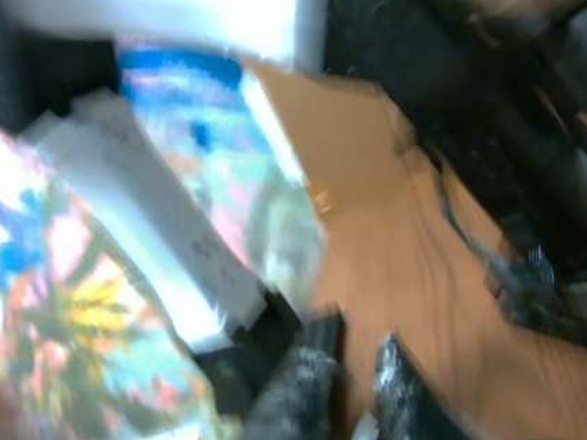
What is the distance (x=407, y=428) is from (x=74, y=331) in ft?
4.314

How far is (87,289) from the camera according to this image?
1.148m

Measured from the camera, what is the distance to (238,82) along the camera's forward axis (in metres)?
0.868

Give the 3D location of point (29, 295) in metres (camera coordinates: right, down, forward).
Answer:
(-0.655, 0.189, 1.186)

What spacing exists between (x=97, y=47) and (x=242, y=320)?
0.218 metres

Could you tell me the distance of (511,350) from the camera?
16.59 inches

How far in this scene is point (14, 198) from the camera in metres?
1.071

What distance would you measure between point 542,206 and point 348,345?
0.393 meters

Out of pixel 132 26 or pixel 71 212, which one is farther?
pixel 71 212

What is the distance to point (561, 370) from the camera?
0.375 meters

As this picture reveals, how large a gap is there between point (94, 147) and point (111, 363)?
3.579 ft

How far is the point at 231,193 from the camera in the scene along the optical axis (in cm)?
97.2

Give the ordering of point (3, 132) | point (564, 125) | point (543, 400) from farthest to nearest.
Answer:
point (543, 400) → point (3, 132) → point (564, 125)

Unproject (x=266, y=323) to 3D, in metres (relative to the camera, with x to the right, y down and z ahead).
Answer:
(-0.021, 0.085, 0.376)

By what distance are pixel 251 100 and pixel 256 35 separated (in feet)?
2.284

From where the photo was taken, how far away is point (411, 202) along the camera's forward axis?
84.1cm

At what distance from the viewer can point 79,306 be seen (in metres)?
1.176

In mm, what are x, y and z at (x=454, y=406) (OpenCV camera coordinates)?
(148, 170, 399)

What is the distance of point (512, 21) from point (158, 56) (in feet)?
2.688

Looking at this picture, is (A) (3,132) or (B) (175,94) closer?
(A) (3,132)

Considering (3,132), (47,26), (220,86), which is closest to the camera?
(47,26)

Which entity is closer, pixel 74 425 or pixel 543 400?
pixel 543 400

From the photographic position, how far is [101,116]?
1.016 feet
